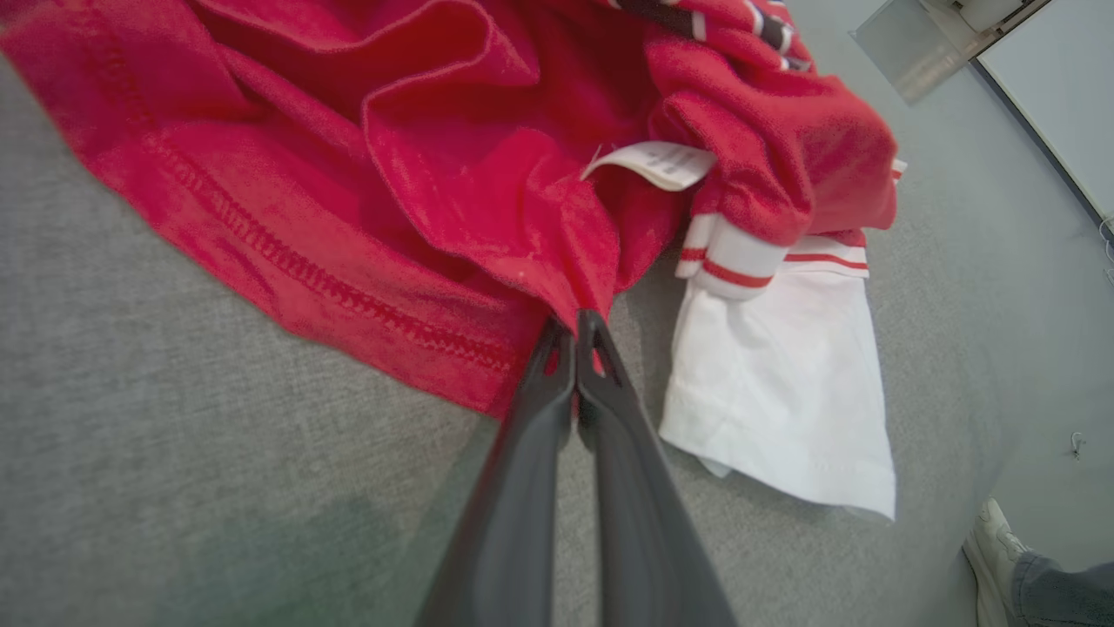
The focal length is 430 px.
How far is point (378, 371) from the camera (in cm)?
10.0
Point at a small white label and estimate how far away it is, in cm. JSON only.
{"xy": [653, 163], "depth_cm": 10.7}
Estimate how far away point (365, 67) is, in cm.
9.9
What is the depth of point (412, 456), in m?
0.097
